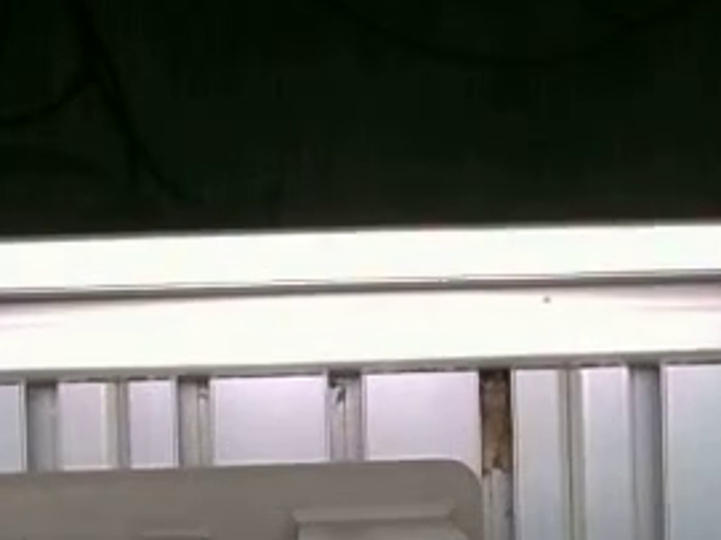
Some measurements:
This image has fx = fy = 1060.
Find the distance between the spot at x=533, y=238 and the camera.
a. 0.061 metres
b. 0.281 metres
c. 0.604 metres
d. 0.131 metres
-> b
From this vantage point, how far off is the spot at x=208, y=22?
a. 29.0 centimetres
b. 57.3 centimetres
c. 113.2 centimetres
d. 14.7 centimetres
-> c
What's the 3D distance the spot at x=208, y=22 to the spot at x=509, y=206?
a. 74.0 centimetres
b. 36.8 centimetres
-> b
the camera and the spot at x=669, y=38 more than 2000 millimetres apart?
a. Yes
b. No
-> b
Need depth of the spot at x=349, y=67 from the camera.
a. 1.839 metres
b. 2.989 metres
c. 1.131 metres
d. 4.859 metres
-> c
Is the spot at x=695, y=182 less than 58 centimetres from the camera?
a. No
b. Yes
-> a
